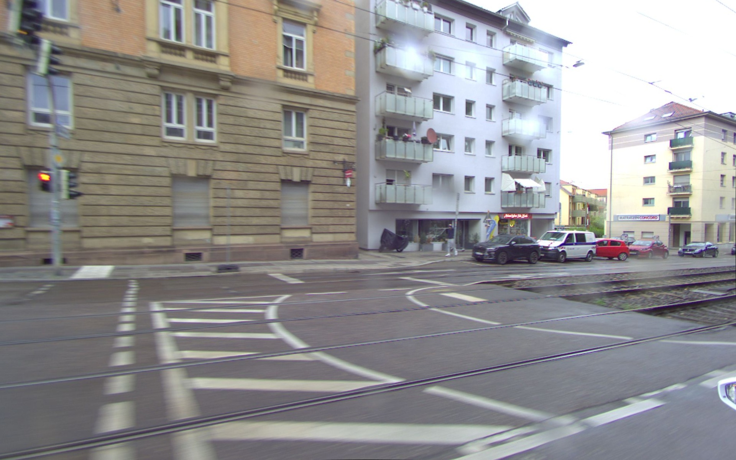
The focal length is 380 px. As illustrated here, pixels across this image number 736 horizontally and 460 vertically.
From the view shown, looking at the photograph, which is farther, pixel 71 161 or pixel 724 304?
pixel 71 161

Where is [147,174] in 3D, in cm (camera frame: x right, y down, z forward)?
(-873, -217, 1478)

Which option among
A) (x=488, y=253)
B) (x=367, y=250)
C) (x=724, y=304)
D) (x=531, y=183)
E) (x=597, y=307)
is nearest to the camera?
(x=597, y=307)

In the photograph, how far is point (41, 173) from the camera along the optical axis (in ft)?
37.5

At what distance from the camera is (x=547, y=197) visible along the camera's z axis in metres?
33.0

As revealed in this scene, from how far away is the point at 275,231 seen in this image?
1743 cm

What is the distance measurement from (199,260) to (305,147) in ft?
22.5

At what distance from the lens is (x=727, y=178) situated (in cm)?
5149

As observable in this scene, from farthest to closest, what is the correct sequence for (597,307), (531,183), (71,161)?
(531,183)
(71,161)
(597,307)

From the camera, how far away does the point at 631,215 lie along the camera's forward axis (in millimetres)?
51938

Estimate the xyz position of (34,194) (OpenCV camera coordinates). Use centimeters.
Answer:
(-1194, -129, 1338)

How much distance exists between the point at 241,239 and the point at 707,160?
189 ft

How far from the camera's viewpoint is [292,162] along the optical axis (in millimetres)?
17665

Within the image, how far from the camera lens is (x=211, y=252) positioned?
15989 mm

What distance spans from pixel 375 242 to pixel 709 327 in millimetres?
19015

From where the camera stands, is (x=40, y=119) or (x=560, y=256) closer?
(x=40, y=119)

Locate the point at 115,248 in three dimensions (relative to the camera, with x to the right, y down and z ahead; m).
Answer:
(-9.65, 0.55, 14.28)

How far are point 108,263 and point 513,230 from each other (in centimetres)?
2789

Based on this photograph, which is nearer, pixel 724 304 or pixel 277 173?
pixel 724 304

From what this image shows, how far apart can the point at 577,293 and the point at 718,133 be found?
57565mm

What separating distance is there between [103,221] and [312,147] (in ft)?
29.6

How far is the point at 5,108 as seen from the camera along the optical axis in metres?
12.7

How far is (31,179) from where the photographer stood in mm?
13303
